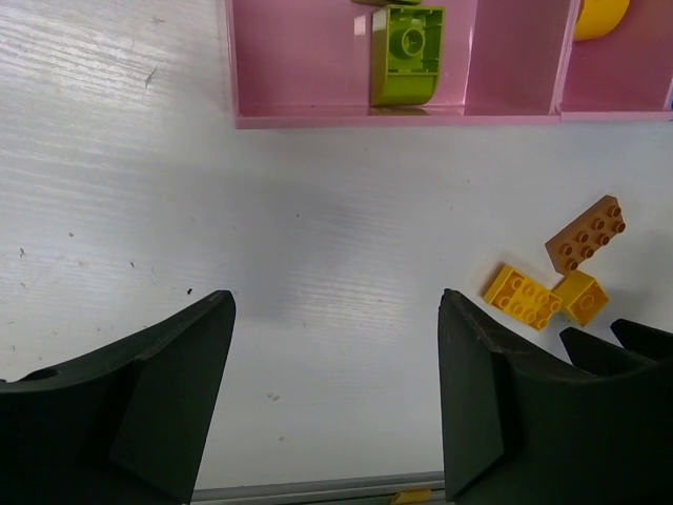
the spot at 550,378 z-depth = 6.5 cm
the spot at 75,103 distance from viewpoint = 19.4 cm
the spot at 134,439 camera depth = 8.7 cm
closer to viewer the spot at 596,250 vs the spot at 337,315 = The spot at 337,315
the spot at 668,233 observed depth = 35.8 cm
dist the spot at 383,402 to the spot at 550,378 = 27.5 cm
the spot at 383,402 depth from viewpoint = 32.3 cm
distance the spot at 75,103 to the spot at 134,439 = 17.4 cm
